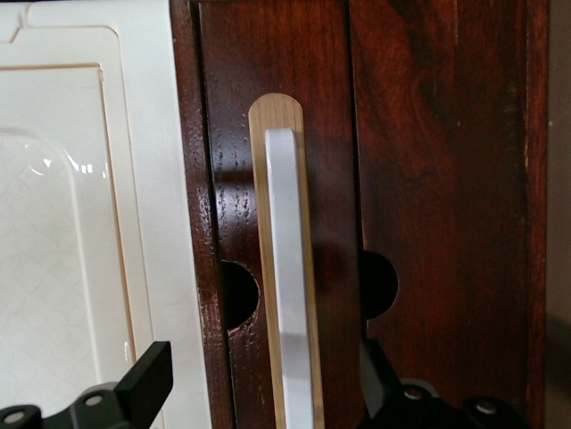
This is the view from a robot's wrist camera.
<question>How far does the white loop handle at pixel 290,286 lie from the point of view of this shot? I need it in centimetres. Just the number.</question>
<answer>16.7</answer>
<question>For alignment with the white loop handle at pixel 290,286, how much vertical motion in the tool frame does the gripper need? I need it in centimetres. Just the number. Count down as positive.</question>
<answer>-1.9</answer>
<question>Looking at the gripper, is the white loop handle at pixel 290,286 off to its left or its right?</question>
<answer>right</answer>
